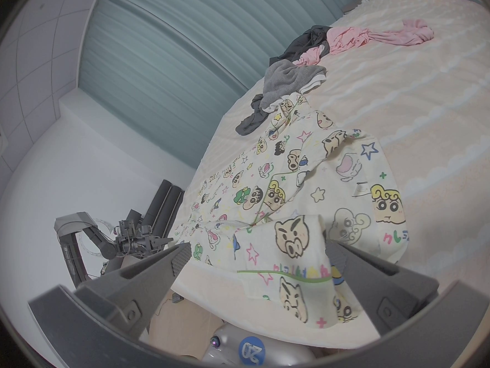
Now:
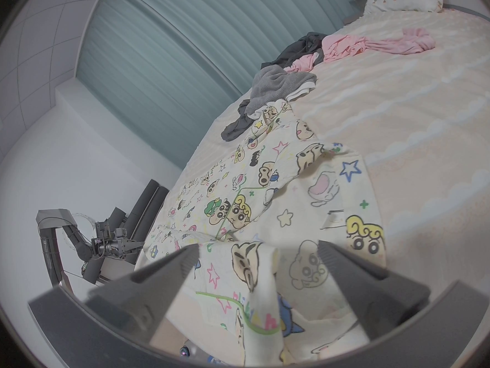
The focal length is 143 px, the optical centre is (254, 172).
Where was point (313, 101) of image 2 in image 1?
[327, 93]
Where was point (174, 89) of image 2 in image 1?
[179, 89]
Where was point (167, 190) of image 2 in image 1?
[180, 188]
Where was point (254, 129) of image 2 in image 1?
[274, 121]
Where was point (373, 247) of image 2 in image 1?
[393, 206]
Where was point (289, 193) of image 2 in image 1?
[319, 173]
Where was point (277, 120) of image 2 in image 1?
[295, 112]
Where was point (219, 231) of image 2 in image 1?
[257, 214]
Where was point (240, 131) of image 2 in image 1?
[256, 124]
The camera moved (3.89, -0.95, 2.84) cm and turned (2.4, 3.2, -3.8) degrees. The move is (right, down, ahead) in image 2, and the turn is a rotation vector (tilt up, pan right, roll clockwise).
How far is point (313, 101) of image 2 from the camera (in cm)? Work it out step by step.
Match in image 1: (327, 93)
Lens distortion: too large to triangulate
Depth ≈ 27.0 cm
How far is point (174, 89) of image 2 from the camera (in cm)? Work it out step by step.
Match in image 1: (179, 89)
Lens distortion: too large to triangulate
Depth ≈ 142.4 cm
